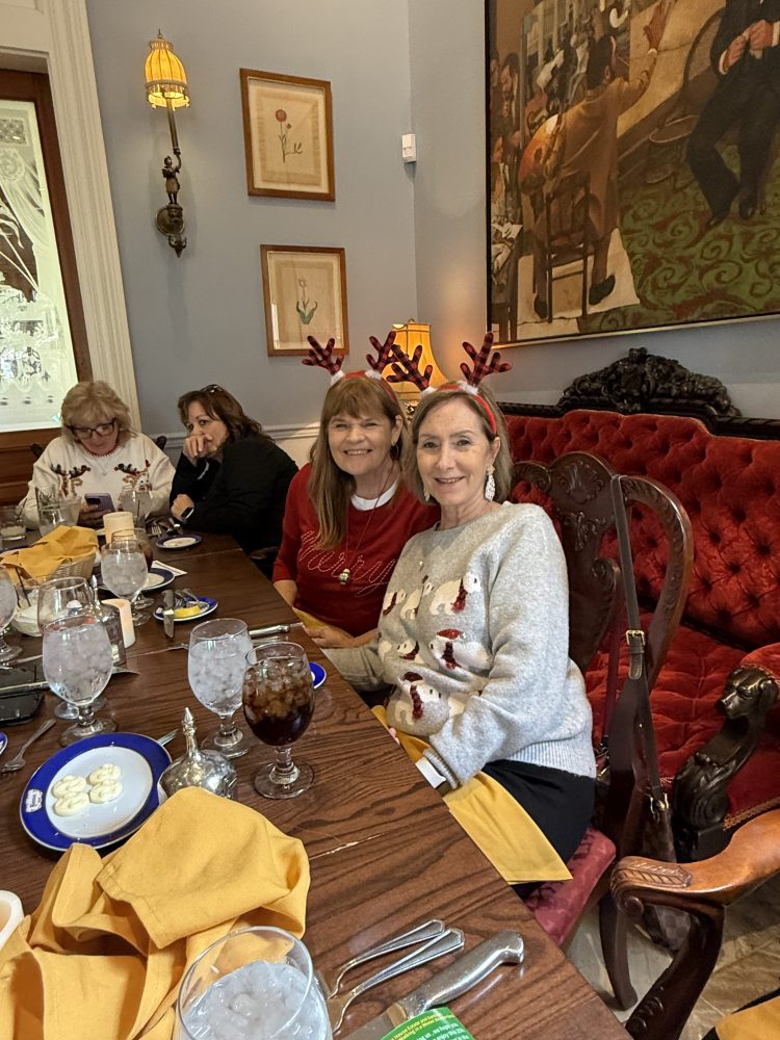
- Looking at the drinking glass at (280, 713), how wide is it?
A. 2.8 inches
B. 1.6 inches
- A
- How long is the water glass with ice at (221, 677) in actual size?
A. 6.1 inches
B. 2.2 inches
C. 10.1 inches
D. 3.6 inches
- A
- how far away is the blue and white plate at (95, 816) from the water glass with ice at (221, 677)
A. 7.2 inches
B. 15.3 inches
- A
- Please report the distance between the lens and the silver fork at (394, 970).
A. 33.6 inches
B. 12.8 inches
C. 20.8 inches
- C
